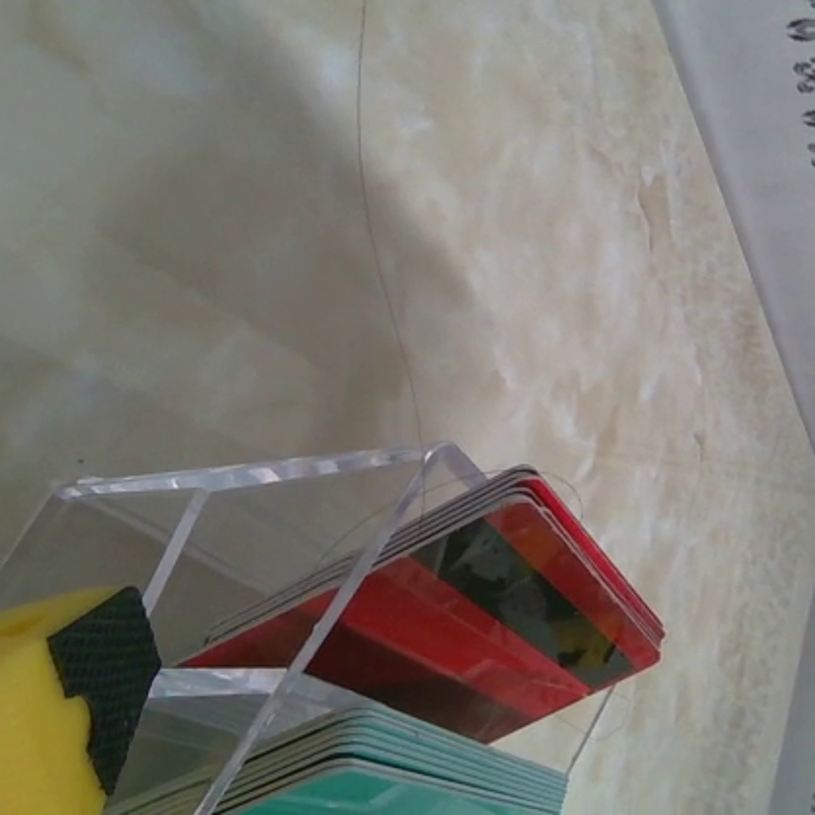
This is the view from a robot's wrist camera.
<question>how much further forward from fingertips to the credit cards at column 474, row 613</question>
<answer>about 1.8 centimeters</answer>
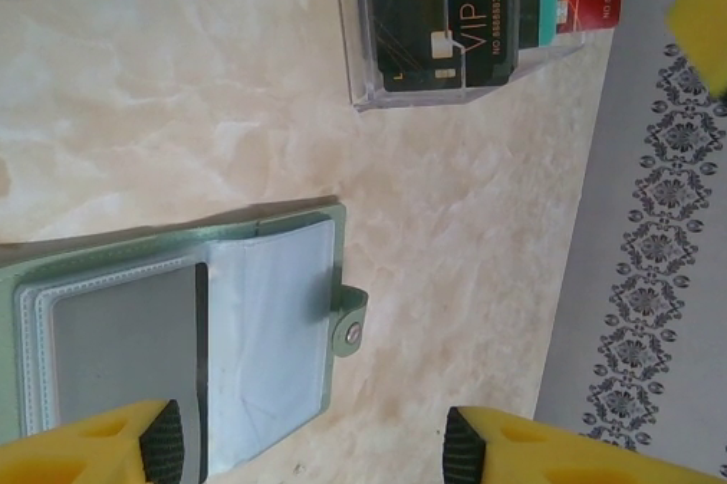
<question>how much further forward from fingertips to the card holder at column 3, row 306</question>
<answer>about 5.1 centimeters</answer>
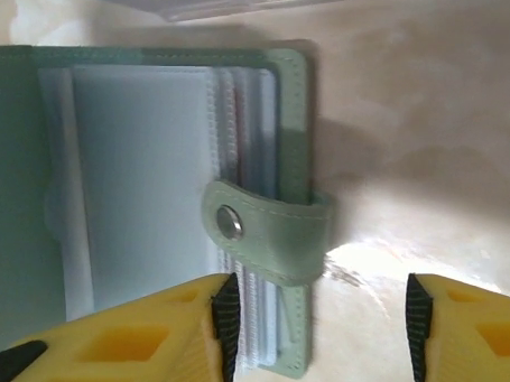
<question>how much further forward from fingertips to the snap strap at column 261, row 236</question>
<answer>about 2.2 centimeters</answer>
